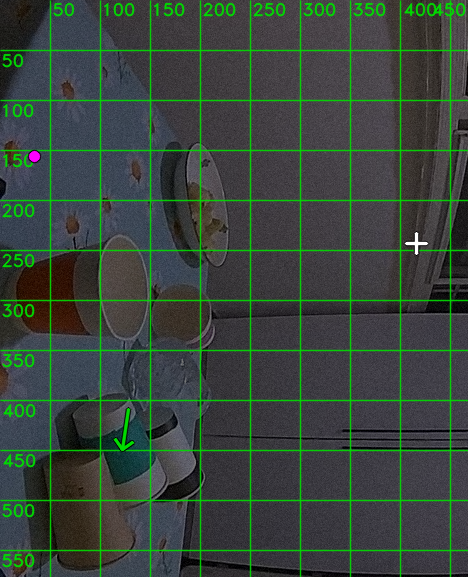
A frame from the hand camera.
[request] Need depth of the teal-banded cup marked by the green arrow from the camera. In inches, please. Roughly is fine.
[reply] 14in
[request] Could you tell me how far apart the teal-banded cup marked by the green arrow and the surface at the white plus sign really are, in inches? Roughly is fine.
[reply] 51in
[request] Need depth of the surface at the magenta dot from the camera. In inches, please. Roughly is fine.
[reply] 14in
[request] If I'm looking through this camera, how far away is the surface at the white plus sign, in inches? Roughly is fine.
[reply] 55in
